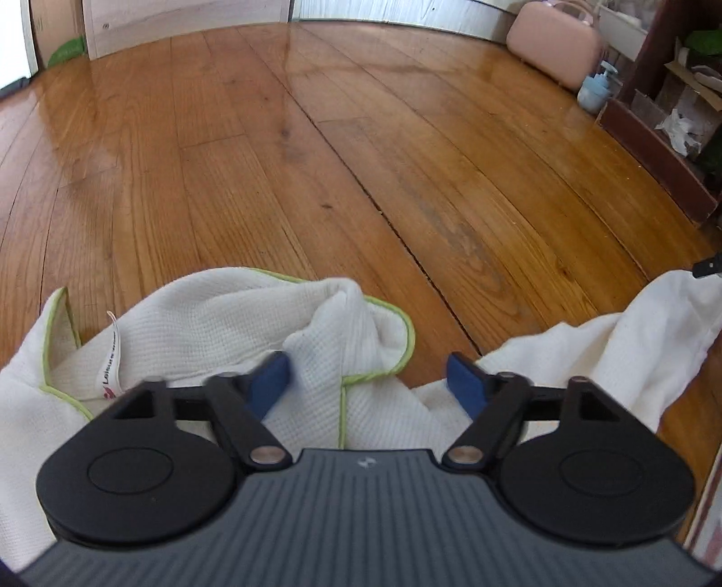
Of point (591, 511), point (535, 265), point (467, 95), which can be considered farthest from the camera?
point (467, 95)

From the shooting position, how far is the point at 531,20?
24.75 inches

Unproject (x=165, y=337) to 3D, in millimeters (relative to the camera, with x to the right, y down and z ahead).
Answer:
(-102, 26, 146)

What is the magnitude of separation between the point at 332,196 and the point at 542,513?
255 mm

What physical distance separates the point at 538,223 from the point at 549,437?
0.29 metres

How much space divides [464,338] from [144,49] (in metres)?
0.74

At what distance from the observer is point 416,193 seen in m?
0.28

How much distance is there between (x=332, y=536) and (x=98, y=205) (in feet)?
1.01

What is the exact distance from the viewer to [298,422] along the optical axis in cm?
13.7

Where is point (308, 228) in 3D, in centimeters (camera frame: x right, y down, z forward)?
(-4.2, -4.1, 24.0)

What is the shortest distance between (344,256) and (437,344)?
8.6 centimetres

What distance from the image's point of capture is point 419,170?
0.30 m

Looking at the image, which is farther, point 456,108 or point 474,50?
point 474,50

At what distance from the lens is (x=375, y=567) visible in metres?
0.04

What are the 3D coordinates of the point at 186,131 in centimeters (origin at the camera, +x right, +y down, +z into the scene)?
(-18.8, -16.1, 28.6)

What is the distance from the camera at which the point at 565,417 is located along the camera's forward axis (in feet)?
0.22

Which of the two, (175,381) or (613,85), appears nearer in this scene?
(175,381)

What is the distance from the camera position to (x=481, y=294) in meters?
0.24

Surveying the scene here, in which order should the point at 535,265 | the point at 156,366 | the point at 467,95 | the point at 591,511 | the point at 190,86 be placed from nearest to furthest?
the point at 591,511 → the point at 156,366 → the point at 535,265 → the point at 190,86 → the point at 467,95

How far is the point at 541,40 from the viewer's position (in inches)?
25.12

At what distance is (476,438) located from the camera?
6.6cm

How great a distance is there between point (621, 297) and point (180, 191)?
0.42m

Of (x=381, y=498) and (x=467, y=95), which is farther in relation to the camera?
(x=467, y=95)
